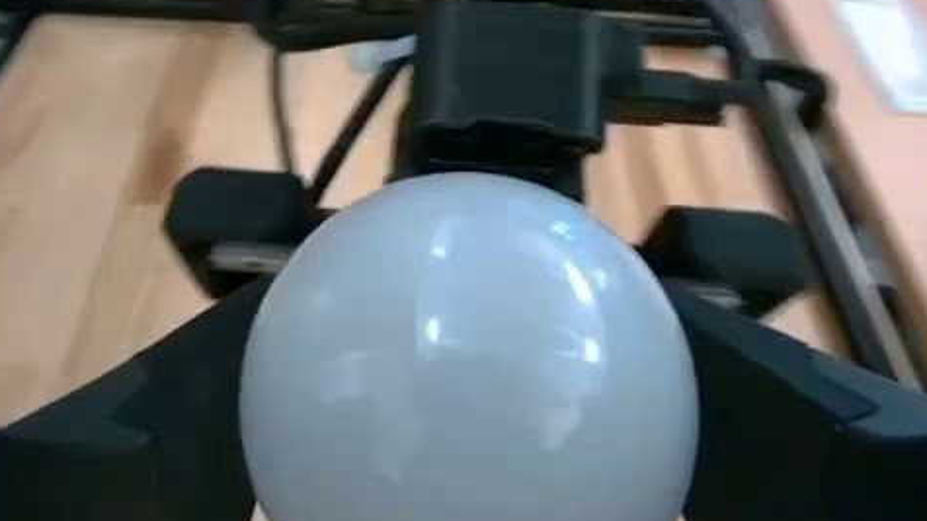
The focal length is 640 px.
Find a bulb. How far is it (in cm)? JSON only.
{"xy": [467, 383], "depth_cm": 6.8}
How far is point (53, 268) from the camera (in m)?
0.488
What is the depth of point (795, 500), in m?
0.065
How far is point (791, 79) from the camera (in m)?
0.628
